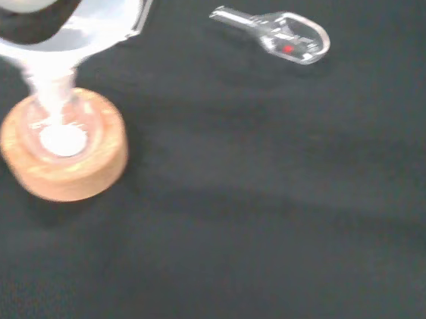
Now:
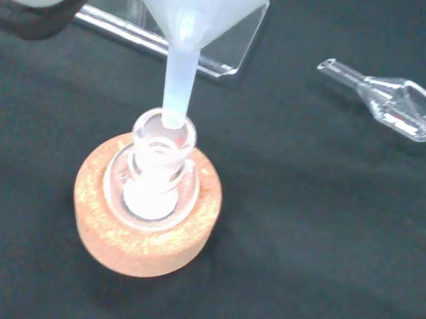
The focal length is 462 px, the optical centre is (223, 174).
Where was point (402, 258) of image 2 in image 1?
[290, 158]
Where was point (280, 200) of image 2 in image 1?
[185, 129]
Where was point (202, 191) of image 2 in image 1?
[106, 127]
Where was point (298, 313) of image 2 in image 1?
[202, 210]
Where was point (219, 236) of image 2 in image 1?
[134, 164]
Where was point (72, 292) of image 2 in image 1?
[18, 221]
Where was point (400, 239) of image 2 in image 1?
[288, 143]
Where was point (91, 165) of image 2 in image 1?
[10, 121]
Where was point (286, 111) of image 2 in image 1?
[187, 57]
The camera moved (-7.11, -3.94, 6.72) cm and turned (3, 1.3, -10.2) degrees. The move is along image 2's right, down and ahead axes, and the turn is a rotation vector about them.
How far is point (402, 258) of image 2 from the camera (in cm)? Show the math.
Same point in image 1: (290, 158)
Lens distortion: small
Without the rotation = (290, 158) rotated by (-3, -1.3, 10.2) degrees = (279, 193)
Shift in x = 279 - 402 = -123 px
Pixels from centre = 279 - 223 = 56 px
Depth = (focal length * move right - pixels from centre * move ahead) / shift = (462 * (-7.11) - 56 * 6.72) / (-123) = (-3284.82 - 376.32) / (-123) = -3661.14 / (-123) = 29.8 cm
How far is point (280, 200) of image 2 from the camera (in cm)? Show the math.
Same point in image 1: (185, 129)
Lens distortion: small
Without the rotation = (185, 129) rotated by (-3, -1.3, 10.2) degrees = (181, 146)
Shift in x = 181 - 280 = -99 px
Pixels from centre = 181 - 223 = -42 px
Depth = (focal length * move right - pixels from centre * move ahead) / shift = (462 * (-7.11) - (-42) * 6.72) / (-99) = (-3284.82 - (-282.24)) / (-99) = -3002.58 / (-99) = 30.3 cm
